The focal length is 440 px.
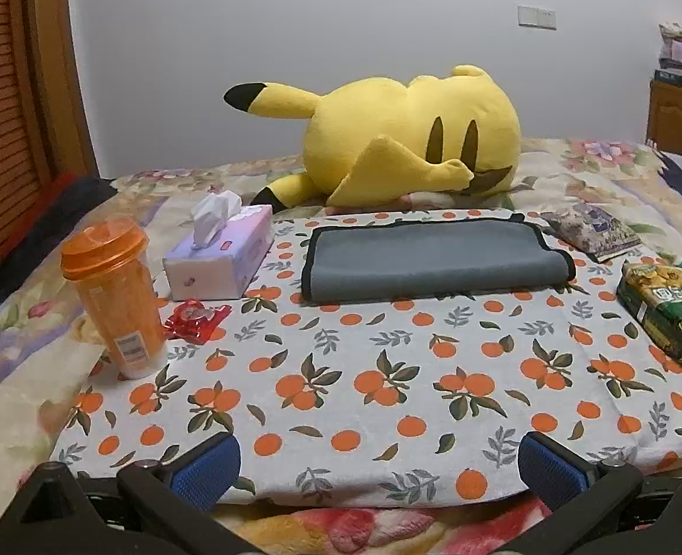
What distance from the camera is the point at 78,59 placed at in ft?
5.093

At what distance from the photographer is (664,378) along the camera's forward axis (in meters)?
0.296

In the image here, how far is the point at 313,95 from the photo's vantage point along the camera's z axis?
0.729 metres

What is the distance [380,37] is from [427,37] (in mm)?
185

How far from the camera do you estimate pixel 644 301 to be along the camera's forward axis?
36.0 cm

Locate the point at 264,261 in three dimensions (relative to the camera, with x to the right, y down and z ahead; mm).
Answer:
(-99, -22, 561)

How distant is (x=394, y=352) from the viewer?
1.235 feet

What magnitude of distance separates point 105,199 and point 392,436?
84.2 cm

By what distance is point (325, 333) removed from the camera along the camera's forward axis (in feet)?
1.346

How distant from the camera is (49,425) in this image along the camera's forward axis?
0.356 m

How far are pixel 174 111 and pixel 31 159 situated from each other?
1.049 m

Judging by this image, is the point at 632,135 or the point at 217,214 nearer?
the point at 217,214

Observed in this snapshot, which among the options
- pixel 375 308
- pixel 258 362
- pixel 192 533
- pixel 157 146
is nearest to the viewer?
pixel 192 533

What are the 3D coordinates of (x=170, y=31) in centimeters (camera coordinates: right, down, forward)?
(-73.4, -105.9, 153.0)

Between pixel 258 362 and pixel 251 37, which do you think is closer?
pixel 258 362

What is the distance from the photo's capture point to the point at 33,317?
497 mm

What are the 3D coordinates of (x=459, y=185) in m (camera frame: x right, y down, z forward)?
(0.193, -0.156, 0.693)

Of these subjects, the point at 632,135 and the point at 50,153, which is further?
the point at 632,135

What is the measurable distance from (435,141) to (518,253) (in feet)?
0.987

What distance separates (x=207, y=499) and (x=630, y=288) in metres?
0.443

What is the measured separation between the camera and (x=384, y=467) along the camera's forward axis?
0.262 m

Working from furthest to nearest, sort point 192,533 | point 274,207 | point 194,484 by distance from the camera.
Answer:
1. point 274,207
2. point 194,484
3. point 192,533
